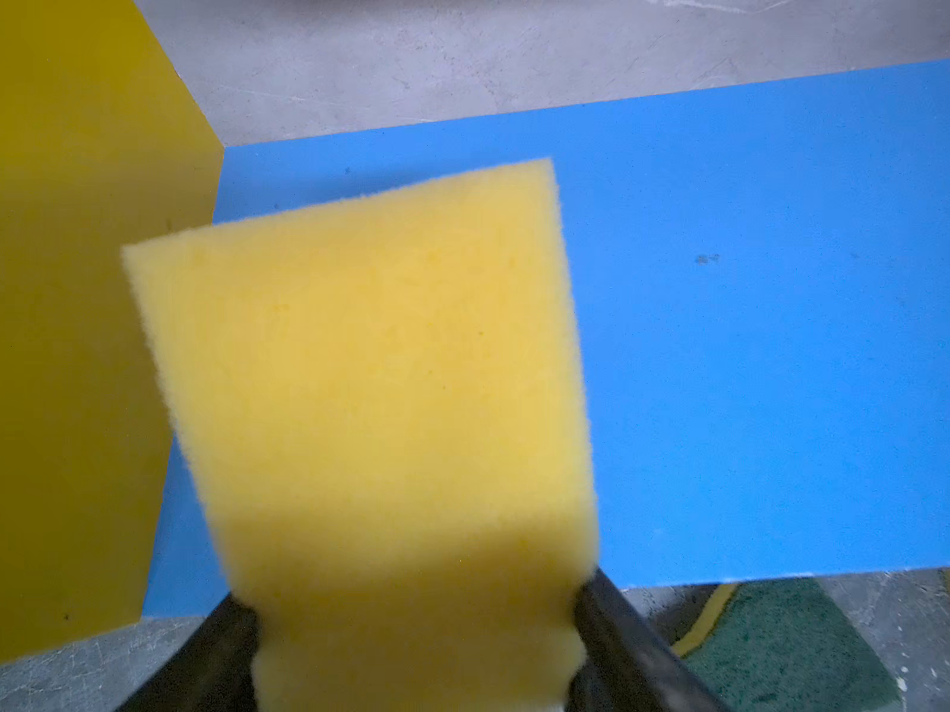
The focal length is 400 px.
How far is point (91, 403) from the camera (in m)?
0.12
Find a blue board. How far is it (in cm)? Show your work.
Pixel: (777, 218)
Edge pixels: (600, 103), (644, 586)
Size in pixels = √((644 - 600)² + (586 - 103)²) = 485 px
Real size ≈ 19.9 cm
Depth = focal length × real size / size in pixels = 400 × 19.9 / 485 = 16.4 cm
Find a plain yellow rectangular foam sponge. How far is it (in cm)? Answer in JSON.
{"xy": [361, 332], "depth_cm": 6.0}
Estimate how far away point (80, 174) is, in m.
0.12
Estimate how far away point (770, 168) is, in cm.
17.8
